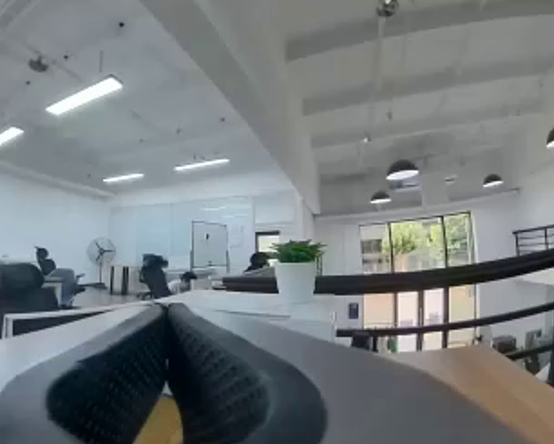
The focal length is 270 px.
In the real scene, the spot at pixel <366, 40> and the spot at pixel <167, 58> are separated by two hundred eighty centimetres, point to point.
The depth of the spot at pixel <366, 40> is three hundred forty-one centimetres.
Checking the spot at pixel <196, 125> against the spot at pixel <167, 58>, the farther from the camera turns out to be the spot at pixel <196, 125>.
Depth comparison of the spot at pixel <348, 4> and the spot at pixel <256, 102>: the farther is the spot at pixel <348, 4>.
Along the camera's viewing axis, the spot at pixel <160, 33> is two hundred seventy-two centimetres out.
